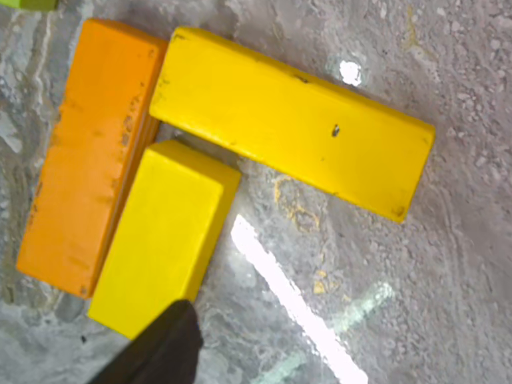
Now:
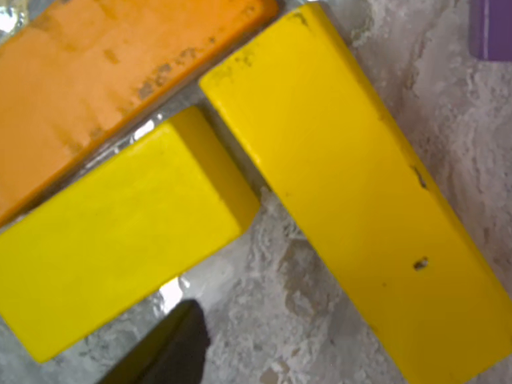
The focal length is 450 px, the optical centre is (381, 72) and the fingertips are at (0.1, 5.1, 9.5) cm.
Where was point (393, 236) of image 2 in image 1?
[306, 124]
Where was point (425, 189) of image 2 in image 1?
[308, 83]
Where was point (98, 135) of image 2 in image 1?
[115, 184]
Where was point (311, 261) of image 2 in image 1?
[294, 189]
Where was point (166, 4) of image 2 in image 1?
[108, 83]
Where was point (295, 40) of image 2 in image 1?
[184, 51]
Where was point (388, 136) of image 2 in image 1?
[269, 67]
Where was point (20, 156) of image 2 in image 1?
[82, 227]
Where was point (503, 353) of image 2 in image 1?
[426, 154]
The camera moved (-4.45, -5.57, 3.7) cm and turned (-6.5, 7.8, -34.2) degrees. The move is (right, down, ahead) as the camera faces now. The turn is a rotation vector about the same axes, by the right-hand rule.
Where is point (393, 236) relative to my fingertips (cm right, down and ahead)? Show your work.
In image 1: (306, 124)
Lens distortion: small
Corrected for the turn = (306, 124) rotated by (6.5, -7.8, 34.2) degrees = (243, 6)
Disparity in y = 6 - 236 = -230 px
Pixels from centre = 6 - 72 = -66 px
Depth = (focal length * move down - pixels from centre * move ahead) / disparity = (450 * (-5.57) - (-66) * 3.7) / (-230) = (-2506.5 - (-244.2)) / (-230) = -2262.3 / (-230) = 9.8 cm
Right of the camera ~ 0.3 cm
Down from the camera ~ 3.4 cm
Offset = (right, down, depth) - fingertips = (0.3, 3.4, 9.8) - (0.1, 5.1, 9.5) = (0.2, -1.7, 0.3) cm
Between the fingers? maybe
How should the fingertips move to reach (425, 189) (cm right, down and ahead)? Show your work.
In image 1: (308, 83)
Lens distortion: small
Corrected for the turn = (308, 83) rotated by (6.5, -7.8, 34.2) degrees = (268, -29)
Disparity in y = -29 - 189 = -218 px
Pixels from centre = -29 - 72 = -101 px
Depth = (focal length * move down - pixels from centre * move ahead) / disparity = (450 * (-5.57) - (-101) * 3.7) / (-218) = (-2506.5 - (-373.7)) / (-218) = -2132.8 / (-218) = 9.8 cm
Right of the camera ~ 1.0 cm
Down from the camera ~ 2.4 cm
Offset = (right, down, depth) - fingertips = (1.0, 2.4, 9.8) - (0.1, 5.1, 9.5) = (0.9, -2.7, 0.3) cm
Between the fingers? no
